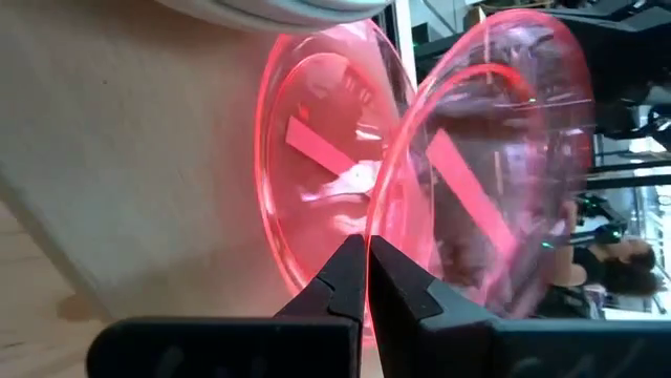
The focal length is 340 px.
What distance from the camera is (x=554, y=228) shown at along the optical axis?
0.20m

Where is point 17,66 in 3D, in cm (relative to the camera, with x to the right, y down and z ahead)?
(-6.5, -2.5, 6.8)

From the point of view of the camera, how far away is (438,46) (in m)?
1.67

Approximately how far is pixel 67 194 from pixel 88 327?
0.17 m

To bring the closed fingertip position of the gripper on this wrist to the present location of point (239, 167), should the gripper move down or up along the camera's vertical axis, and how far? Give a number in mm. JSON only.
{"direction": "up", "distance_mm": 27}

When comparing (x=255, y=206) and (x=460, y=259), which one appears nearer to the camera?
(x=255, y=206)

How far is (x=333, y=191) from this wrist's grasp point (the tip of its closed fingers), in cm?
4.8

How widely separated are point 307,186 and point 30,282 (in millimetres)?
163

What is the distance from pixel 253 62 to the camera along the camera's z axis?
119mm

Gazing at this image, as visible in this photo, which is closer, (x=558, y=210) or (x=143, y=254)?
(x=143, y=254)

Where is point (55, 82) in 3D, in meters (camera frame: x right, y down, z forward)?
(-0.061, -0.024, 0.073)

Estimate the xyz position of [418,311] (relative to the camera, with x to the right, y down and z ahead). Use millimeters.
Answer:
(15, 21, 61)

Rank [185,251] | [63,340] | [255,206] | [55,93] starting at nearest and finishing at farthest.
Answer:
[55,93] → [185,251] → [255,206] → [63,340]

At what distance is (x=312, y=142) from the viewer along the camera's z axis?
144 millimetres

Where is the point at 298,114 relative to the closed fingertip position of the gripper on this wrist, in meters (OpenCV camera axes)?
(-0.026, -0.050, 0.029)

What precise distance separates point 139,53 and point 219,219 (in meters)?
0.05

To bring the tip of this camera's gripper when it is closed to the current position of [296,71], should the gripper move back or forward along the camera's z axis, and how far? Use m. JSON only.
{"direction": "forward", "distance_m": 0.027}

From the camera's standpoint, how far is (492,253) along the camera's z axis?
0.17 metres

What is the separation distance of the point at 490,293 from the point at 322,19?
153 mm

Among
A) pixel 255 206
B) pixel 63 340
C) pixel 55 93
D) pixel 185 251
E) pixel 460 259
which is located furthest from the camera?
pixel 63 340

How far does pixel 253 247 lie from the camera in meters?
0.12

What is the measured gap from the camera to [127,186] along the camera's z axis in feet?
0.27

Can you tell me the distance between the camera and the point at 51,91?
2.84 inches

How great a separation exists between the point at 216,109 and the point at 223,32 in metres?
0.03

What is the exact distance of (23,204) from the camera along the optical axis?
6.8cm

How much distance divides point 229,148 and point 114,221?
0.04 meters

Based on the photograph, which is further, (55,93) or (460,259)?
(460,259)
